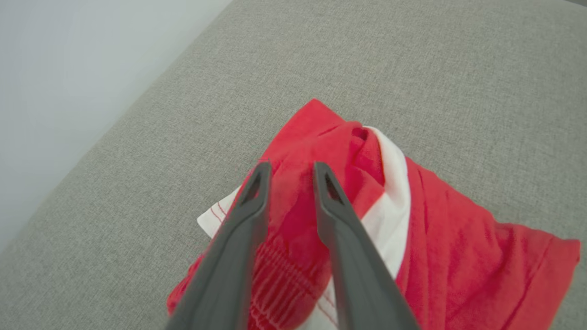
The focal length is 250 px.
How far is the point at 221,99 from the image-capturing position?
223mm

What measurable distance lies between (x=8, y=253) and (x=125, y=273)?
0.453 feet

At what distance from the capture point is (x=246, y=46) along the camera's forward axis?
0.25 m

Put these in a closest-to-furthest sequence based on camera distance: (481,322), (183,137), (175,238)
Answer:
(481,322), (175,238), (183,137)

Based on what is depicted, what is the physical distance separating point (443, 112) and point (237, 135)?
160mm

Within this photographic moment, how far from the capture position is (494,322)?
4.33 inches

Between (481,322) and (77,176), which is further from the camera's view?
(77,176)

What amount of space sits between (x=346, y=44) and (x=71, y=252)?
11.37 inches

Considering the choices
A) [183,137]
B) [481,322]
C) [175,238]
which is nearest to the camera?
[481,322]

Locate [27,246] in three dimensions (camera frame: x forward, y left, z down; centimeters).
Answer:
(19.5, 22.6, 7.0)

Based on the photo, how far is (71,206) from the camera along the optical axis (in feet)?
0.66

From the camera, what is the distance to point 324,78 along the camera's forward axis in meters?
0.22

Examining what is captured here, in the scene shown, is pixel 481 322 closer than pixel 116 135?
Yes

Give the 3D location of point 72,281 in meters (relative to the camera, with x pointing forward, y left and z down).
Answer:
(0.171, 0.160, 0.085)

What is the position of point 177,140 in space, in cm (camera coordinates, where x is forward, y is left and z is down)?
(21.0, 9.9, -2.1)

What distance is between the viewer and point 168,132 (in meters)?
0.22

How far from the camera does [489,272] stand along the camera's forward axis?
0.389 feet

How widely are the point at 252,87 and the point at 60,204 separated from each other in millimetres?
200

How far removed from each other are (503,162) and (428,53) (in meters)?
0.11

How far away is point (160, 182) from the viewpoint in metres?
0.19

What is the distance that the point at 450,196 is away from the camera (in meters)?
0.14

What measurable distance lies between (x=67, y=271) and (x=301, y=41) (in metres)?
0.27

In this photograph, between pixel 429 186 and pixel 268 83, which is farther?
pixel 268 83
